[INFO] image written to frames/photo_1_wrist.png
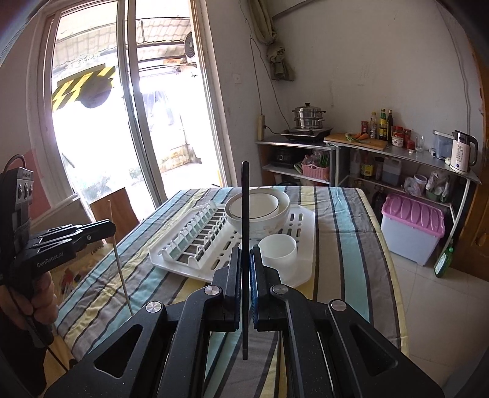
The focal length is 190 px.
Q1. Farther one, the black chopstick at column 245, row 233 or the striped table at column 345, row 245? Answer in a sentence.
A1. Between the black chopstick at column 245, row 233 and the striped table at column 345, row 245, the object deeper in the scene is the striped table.

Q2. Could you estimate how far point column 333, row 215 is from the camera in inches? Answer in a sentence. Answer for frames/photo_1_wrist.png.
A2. The distance from the camera to point column 333, row 215 is 19.0 in.

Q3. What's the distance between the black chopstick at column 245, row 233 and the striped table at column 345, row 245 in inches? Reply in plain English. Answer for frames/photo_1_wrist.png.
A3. Straight-line distance, the black chopstick at column 245, row 233 to the striped table at column 345, row 245: 13.9 in.

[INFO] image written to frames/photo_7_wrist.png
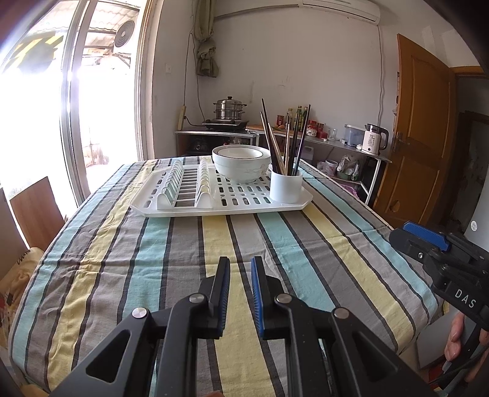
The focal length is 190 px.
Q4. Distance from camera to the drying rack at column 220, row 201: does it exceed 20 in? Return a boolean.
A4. False

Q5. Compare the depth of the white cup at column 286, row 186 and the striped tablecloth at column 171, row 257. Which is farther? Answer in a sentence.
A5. Comparing the white cup at column 286, row 186 with the striped tablecloth at column 171, row 257, the object at greater depth is the white cup.

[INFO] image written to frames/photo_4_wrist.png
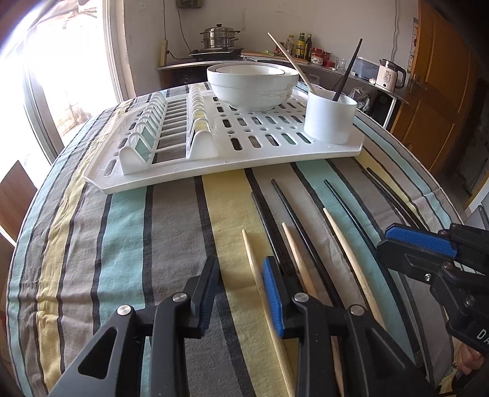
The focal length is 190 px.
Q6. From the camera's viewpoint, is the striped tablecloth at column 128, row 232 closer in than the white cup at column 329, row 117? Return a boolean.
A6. True

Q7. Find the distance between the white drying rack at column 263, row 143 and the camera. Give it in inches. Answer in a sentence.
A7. The distance between the lens and the white drying rack at column 263, row 143 is 8.4 in.

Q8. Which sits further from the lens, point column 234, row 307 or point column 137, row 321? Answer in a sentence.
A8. Given point column 137, row 321 and point column 234, row 307, the farther one from the lens is point column 234, row 307.

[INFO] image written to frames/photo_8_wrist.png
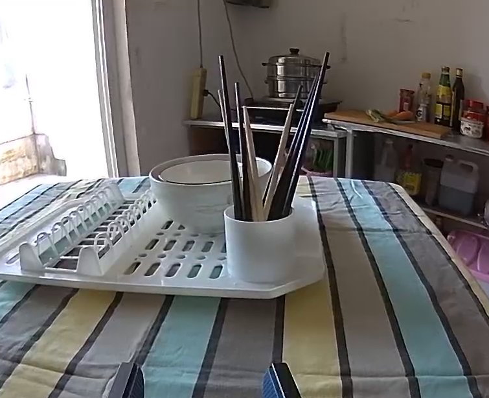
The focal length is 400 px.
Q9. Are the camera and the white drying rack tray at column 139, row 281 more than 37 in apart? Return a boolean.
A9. False

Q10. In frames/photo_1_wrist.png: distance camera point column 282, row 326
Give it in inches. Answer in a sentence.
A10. In camera coordinates, point column 282, row 326 has a depth of 2.6 in.

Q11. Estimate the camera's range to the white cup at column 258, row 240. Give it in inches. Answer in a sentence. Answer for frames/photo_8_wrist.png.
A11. The white cup at column 258, row 240 sits 14.1 in from the camera.

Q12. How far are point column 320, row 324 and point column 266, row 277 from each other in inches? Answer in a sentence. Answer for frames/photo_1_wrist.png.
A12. A string stretched from point column 320, row 324 to point column 266, row 277 would measure 1.5 in.

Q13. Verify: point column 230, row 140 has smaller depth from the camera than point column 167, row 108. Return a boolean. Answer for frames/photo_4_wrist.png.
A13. True

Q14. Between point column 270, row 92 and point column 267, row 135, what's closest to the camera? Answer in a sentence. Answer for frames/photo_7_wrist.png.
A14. Between point column 270, row 92 and point column 267, row 135, the one closer to the camera is point column 267, row 135.

